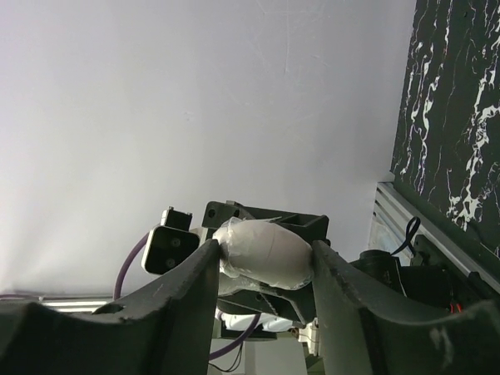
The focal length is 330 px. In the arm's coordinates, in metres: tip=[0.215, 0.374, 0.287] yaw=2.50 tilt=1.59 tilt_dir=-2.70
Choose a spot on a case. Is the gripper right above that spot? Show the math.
Case: at (266, 250)
Going straight down, the gripper lands: right of the picture
Error right in the picture ≈ 0.003 m
Error up in the picture ≈ -0.009 m
Picture right, in the arm's axes = (cos(yaw), sin(yaw)) = (cos(2.50), sin(2.50)) = (-0.801, 0.598)
Picture up, in the arm's axes = (-sin(yaw), cos(yaw)) = (-0.598, -0.801)
Move = error right · picture right + error up · picture up = 0.003 · (-0.801, 0.598) + (-0.009) · (-0.598, -0.801) = (0.003, 0.009) m
Goal = tip + move = (0.215, 0.374) + (0.003, 0.009) = (0.218, 0.383) m
Length of the move = √(0.003² + 0.009²) = 0.009 m
Lined up (within 0.02 m)? 0.009 < 0.02, so yes
